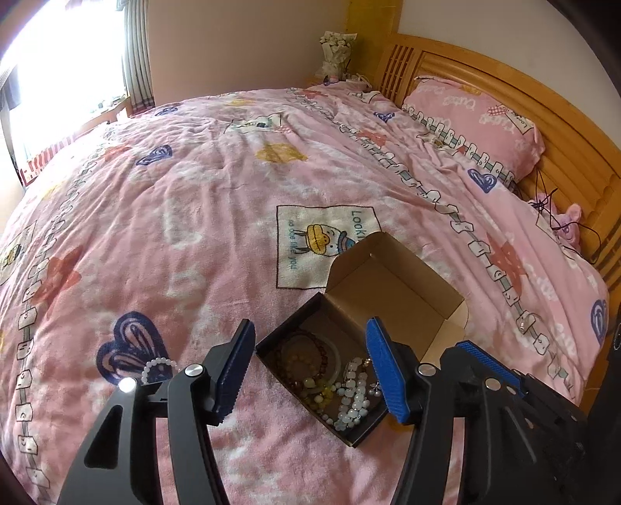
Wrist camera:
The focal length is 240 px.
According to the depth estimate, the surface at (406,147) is 0.700 m from the camera.
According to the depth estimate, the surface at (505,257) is 0.418 m from the camera.
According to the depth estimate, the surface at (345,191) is 0.465 m from the camera.
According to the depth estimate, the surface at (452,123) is 0.728 m from the camera.
